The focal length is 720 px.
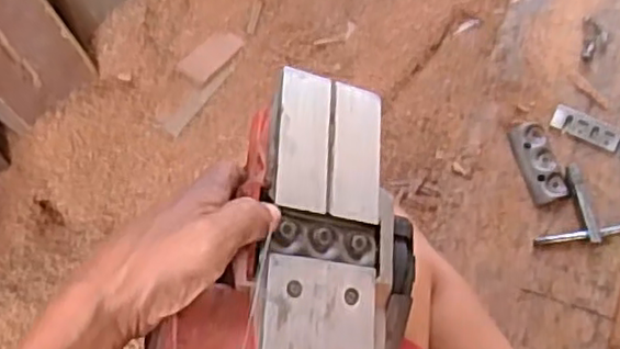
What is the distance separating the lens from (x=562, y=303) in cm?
63.0

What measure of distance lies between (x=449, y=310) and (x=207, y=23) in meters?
0.614

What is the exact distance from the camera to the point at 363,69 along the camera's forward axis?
3.210 feet

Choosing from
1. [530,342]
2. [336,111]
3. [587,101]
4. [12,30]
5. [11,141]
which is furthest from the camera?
[11,141]

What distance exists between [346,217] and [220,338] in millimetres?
110

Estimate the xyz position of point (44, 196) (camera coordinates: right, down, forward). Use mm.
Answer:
(-329, 28, 904)

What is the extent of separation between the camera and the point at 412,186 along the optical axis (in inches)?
34.89

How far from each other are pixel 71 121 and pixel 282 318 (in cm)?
58.0

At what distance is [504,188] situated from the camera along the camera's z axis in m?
0.670

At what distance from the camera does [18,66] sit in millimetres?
857

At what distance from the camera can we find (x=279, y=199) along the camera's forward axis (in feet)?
1.422

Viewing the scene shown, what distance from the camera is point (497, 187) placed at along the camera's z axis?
2.203 ft

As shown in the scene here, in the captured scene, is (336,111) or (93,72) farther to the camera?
(93,72)

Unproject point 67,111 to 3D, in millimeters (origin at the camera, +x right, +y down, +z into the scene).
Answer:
(-302, -79, 910)

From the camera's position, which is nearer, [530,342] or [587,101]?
[530,342]

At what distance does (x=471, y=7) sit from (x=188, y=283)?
0.780 m

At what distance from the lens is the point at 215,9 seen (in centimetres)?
100.8

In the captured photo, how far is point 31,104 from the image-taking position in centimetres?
89.9

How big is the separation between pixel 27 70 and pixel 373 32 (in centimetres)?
45.5

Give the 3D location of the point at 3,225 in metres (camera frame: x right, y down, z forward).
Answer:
(-0.366, 0.061, 0.873)

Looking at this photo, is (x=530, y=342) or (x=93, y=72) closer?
(x=530, y=342)

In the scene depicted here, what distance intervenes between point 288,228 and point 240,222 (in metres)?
0.053

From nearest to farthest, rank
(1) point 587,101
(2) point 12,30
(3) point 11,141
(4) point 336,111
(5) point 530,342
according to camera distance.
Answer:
(4) point 336,111
(5) point 530,342
(1) point 587,101
(2) point 12,30
(3) point 11,141
